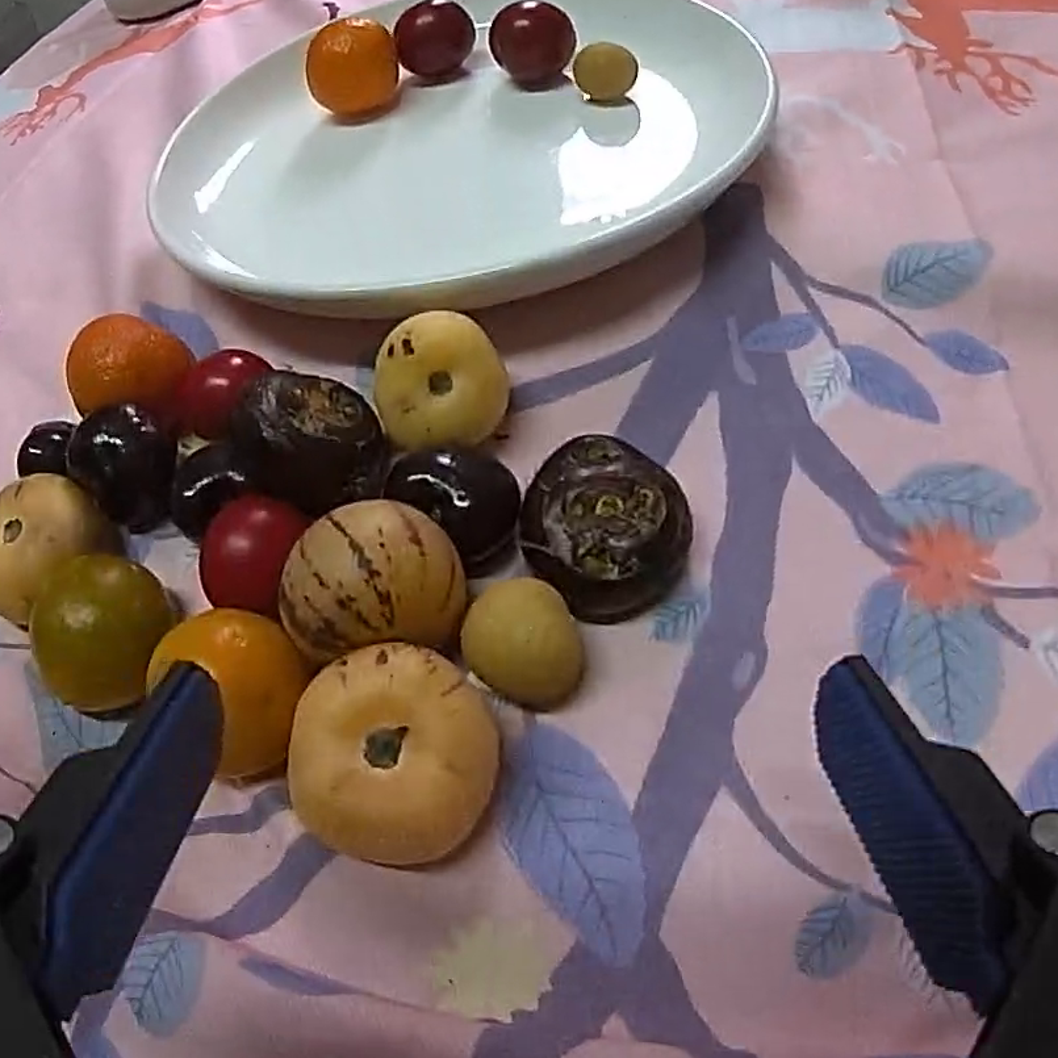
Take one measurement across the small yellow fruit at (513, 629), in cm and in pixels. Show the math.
Physical span ≈ 2.9 cm
Edge pixels: (479, 595), (574, 690)
Apparent span = √((574 - 479)² + (690 - 595)²) = 134 px
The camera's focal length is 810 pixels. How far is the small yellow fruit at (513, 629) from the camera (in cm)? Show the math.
Depth = focal length · physical span / apparent span = 810 · 2.9 / 134 = 17.5 cm
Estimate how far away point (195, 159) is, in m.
0.321
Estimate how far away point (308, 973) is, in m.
0.134
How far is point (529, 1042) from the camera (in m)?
0.113
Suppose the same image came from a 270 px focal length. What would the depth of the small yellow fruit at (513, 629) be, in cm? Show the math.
Depth = focal length · physical span / apparent span = 270 · 2.9 / 134 = 5.8 cm
